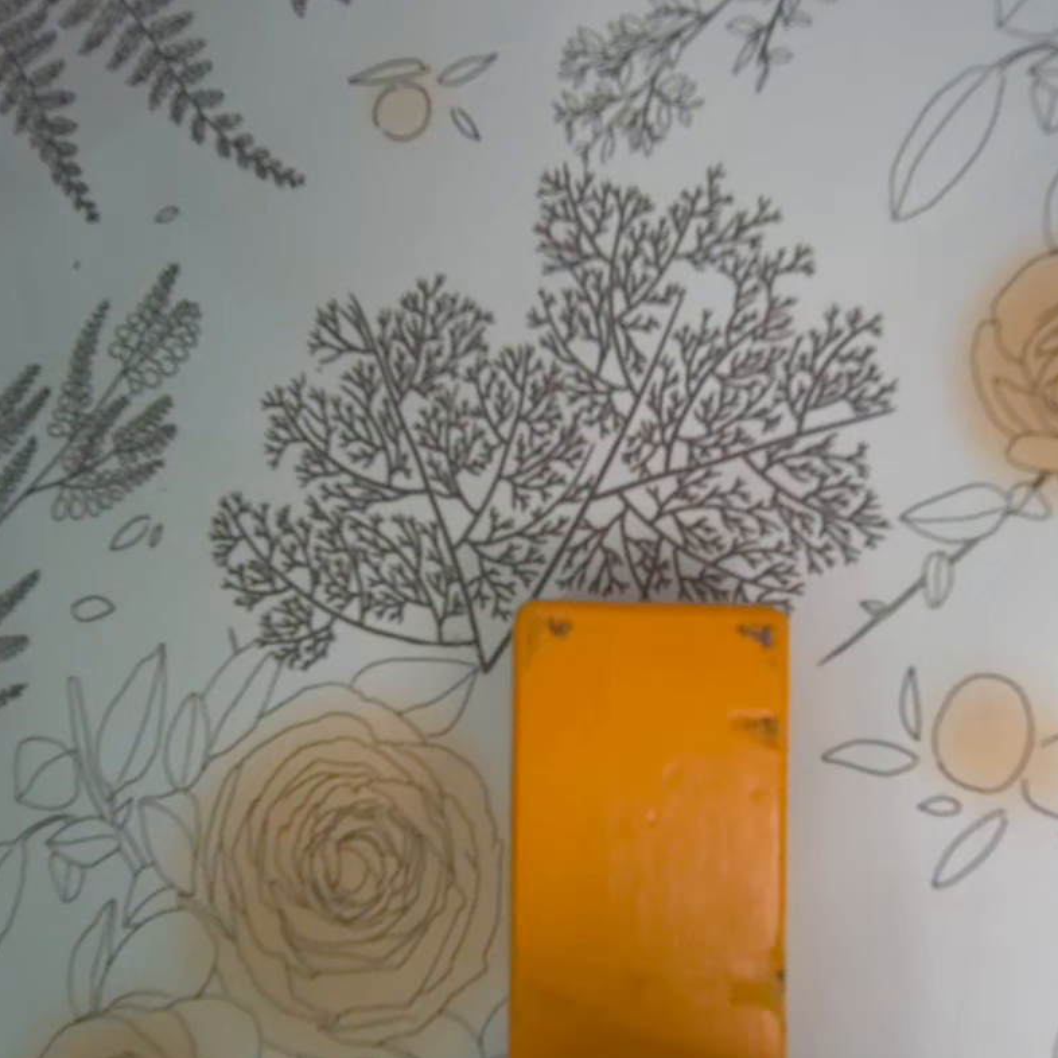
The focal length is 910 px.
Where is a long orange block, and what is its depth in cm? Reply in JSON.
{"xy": [652, 872], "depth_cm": 9.1}
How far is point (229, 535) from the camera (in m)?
0.116
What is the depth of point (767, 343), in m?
0.110
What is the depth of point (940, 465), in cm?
10.7
